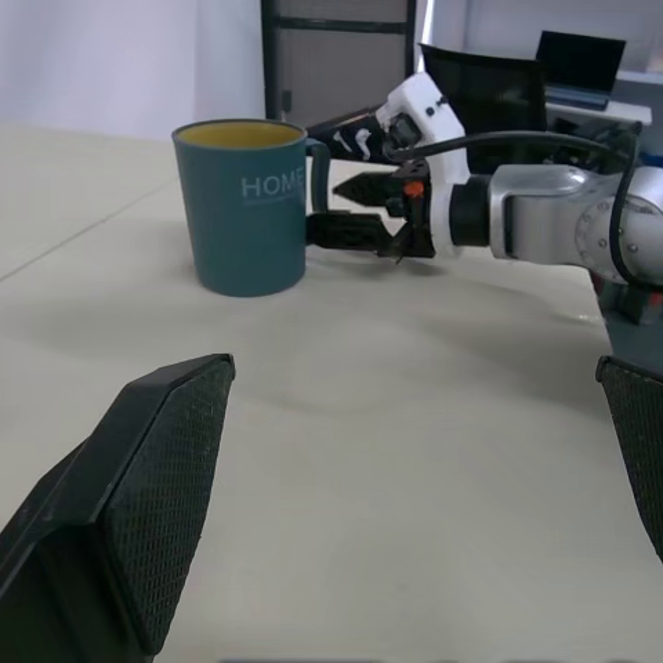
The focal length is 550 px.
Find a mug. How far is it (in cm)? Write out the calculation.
Pixel: (246, 209)
Edge pixels: (185, 207), (304, 207)
Span in pixels = 304 - 185 = 119 px
Actual span ≈ 7.4 cm
Distance = focal length × actual span / span in pixels = 550 × 7.4 / 119 = 34.2 cm
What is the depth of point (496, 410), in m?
0.276
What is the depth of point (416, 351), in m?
0.316
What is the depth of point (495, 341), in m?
0.328
